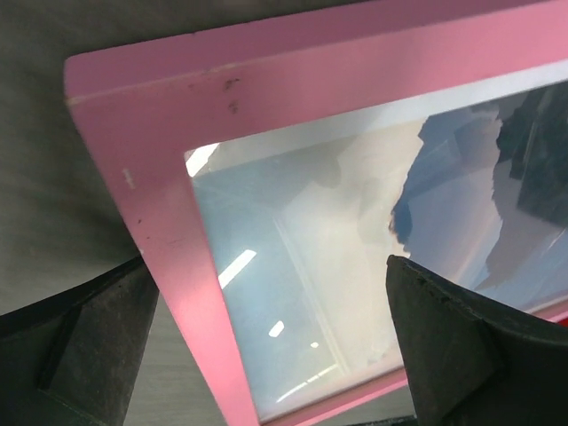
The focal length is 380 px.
> Nearer to camera: the spot at column 72, row 205, or the spot at column 104, row 20? Answer in a sentence.
In the comparison between the spot at column 72, row 205 and the spot at column 104, row 20, the closer to the camera is the spot at column 104, row 20.
> Say how far the spot at column 131, row 201 is from the spot at column 299, row 106. A rough figure will do. Answer in a sentence.
Measured point to point, the spot at column 131, row 201 and the spot at column 299, row 106 are 2 inches apart.
> Say the depth of the spot at column 131, row 201. A rough figure will do. Answer in a sentence.
The distance from the camera to the spot at column 131, row 201 is 4 inches.
